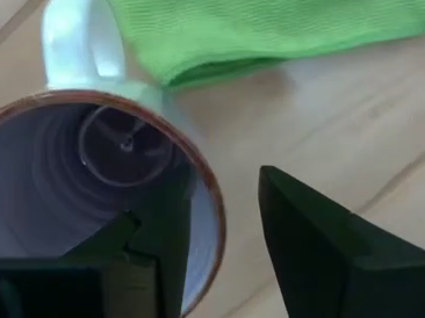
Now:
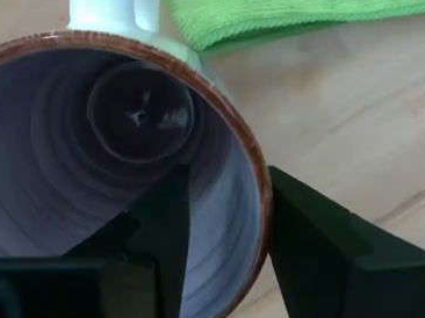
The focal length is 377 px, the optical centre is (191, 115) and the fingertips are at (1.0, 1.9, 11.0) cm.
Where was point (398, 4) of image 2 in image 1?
[329, 41]
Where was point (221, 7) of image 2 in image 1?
[180, 48]
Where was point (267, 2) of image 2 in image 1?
[219, 43]
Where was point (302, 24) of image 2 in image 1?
[251, 61]
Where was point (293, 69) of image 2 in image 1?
[249, 101]
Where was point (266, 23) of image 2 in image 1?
[219, 58]
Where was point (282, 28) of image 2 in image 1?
[235, 64]
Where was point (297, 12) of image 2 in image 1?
[245, 50]
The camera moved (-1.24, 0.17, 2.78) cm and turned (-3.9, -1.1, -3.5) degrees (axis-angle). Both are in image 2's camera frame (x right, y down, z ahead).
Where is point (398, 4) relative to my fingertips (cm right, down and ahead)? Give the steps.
Match in image 1: (329, 41)
Lens distortion: small
With the camera's turn undone = (329, 41) rotated by (3.9, 1.1, 3.5) degrees = (345, 22)
Disparity in x = 345 - 398 = -53 px
Pixels from centre = 345 - 191 = 154 px
Depth = (focal length · move right - pixels from centre · move ahead) / disparity = (377 · (-1.24) - 154 · 2.78) / (-53) = (-467.48 - 428.12) / (-53) = -895.6 / (-53) = 16.9 cm
Right of the camera = (x - centre x) · depth / focal length = (398 - 191) · 16.9 / 377 = 9.3 cm
Down from the camera = (y - centre y) · depth / focal length = (4 - 115) · 16.9 / 377 = -5.0 cm
From the fingertips = (right, down, depth) - fingertips = (9.3, -5.0, 16.9) - (1.0, 1.9, 11.0) = (8.3, -6.9, 5.9) cm
Between the fingers? no
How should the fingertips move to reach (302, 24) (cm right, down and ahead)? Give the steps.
Match in image 1: (251, 61)
Lens distortion: small
With the camera's turn undone = (251, 61) rotated by (3.9, 1.1, 3.5) degrees = (263, 38)
Disparity in x = 263 - 302 = -39 px
Pixels from centre = 263 - 191 = 72 px
Depth = (focal length · move right - pixels from centre · move ahead) / disparity = (377 · (-1.24) - 72 · 2.78) / (-39) = (-467.48 - 200.16) / (-39) = -667.64 / (-39) = 17.1 cm
Right of the camera = (x - centre x) · depth / focal length = (302 - 191) · 17.1 / 377 = 5.0 cm
Down from the camera = (y - centre y) · depth / focal length = (24 - 115) · 17.1 / 377 = -4.1 cm
From the fingertips = (right, down, depth) - fingertips = (5.0, -4.1, 17.1) - (1.0, 1.9, 11.0) = (4.0, -6.0, 6.1) cm
Between the fingers? no
